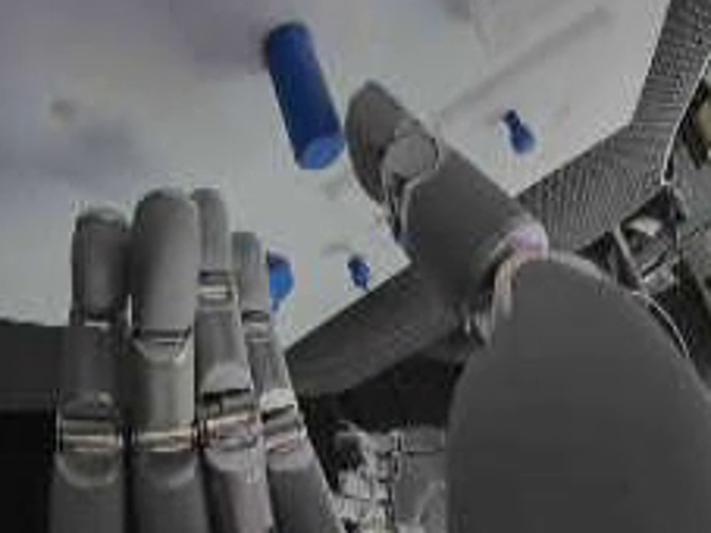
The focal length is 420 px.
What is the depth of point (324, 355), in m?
0.541
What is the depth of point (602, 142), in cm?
32.6
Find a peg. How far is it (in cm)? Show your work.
Pixel: (302, 92)
Opposite edges: (281, 27), (326, 167)
Size in pixels = √((326 - 281)² + (167 - 27)²) = 147 px
True size ≈ 4.1 cm
Depth = focal length × true size / size in pixels = 420 × 4.1 / 147 = 11.7 cm
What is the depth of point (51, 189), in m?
0.132
